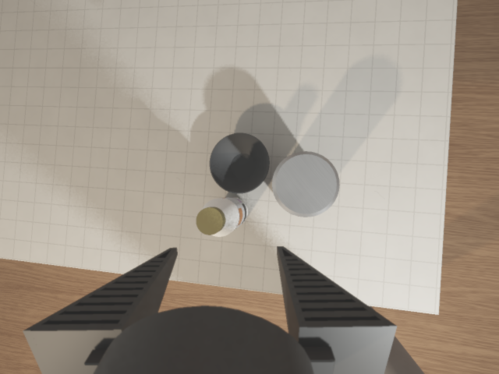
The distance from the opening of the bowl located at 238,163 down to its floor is 0.037 meters.
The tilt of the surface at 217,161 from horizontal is 59 deg.
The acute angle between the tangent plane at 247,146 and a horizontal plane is 55 deg.
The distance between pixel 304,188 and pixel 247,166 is 0.138 meters.
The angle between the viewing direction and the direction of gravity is 8 deg.
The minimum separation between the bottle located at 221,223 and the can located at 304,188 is 0.050 meters.
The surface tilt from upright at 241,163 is 90 deg.
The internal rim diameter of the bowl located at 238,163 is 0.085 meters.
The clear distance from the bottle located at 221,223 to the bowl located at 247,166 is 0.007 meters.
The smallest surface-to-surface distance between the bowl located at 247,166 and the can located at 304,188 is 0.012 meters.
